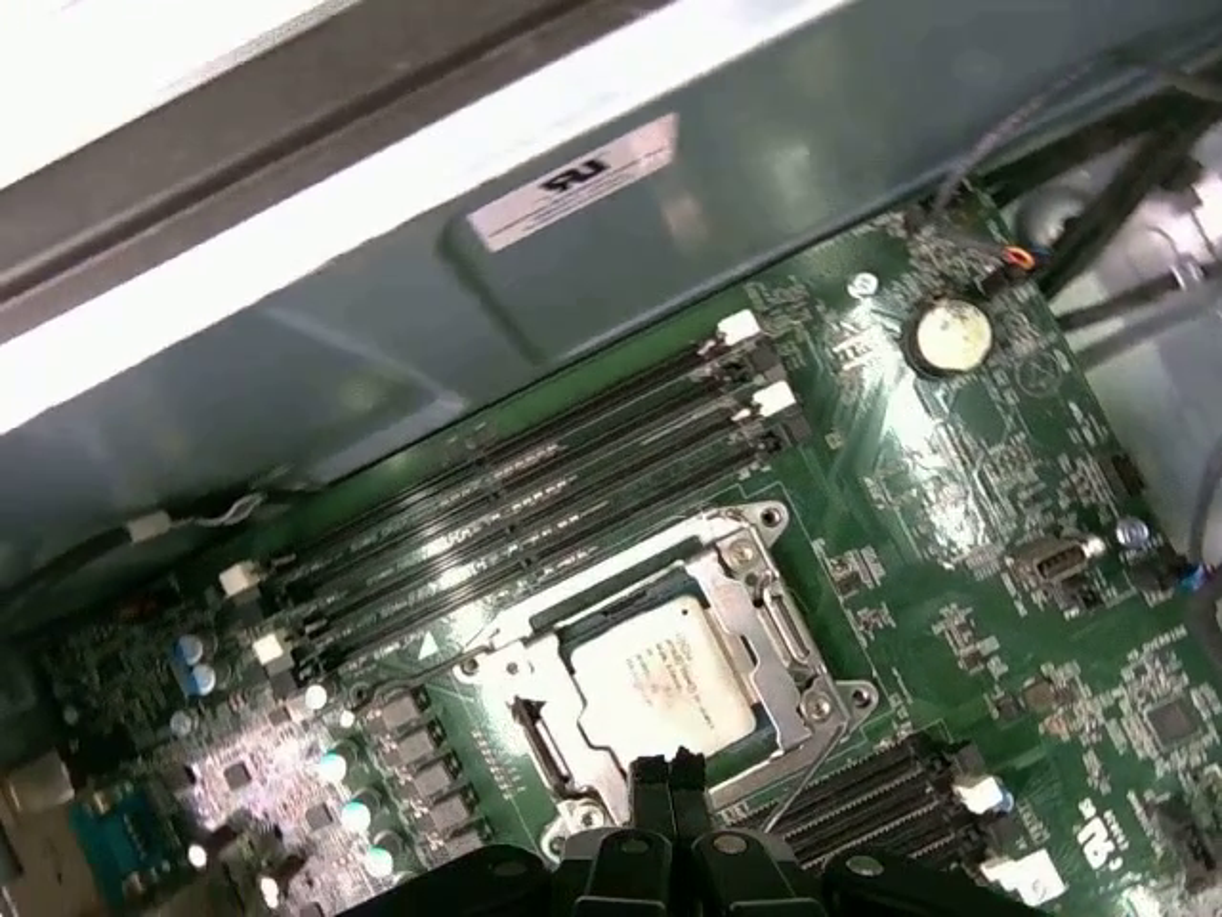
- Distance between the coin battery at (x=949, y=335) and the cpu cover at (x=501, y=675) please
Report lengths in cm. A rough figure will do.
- 15 cm
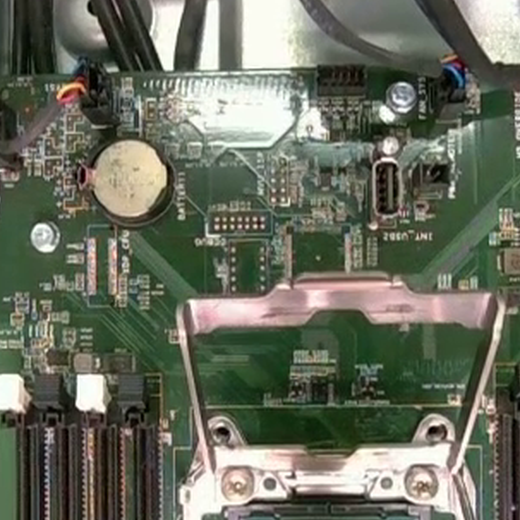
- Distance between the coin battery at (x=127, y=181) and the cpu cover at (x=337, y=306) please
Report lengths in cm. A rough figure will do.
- 8 cm
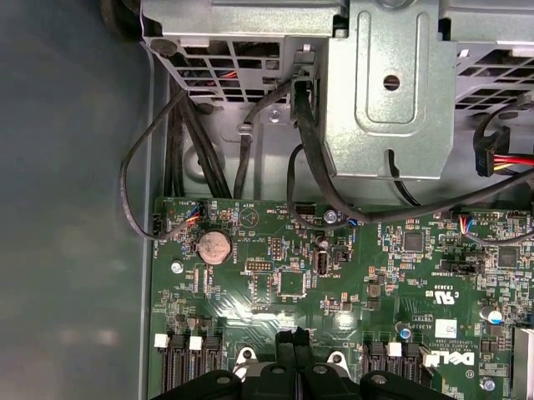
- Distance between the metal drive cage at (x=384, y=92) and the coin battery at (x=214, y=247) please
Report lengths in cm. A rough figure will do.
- 13 cm
